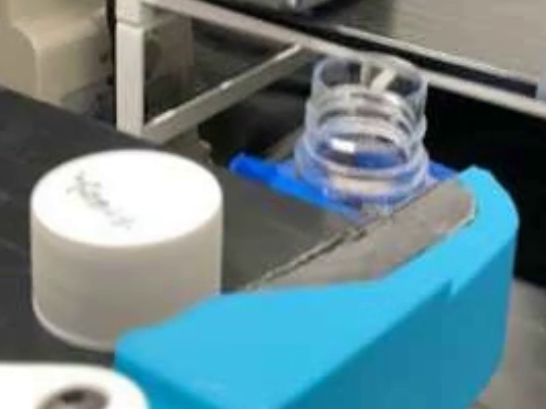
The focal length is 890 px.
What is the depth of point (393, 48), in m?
0.359
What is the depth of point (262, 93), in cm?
60.3
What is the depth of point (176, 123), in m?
0.479
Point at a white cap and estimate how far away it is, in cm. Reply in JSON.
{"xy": [125, 219], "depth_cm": 17.8}
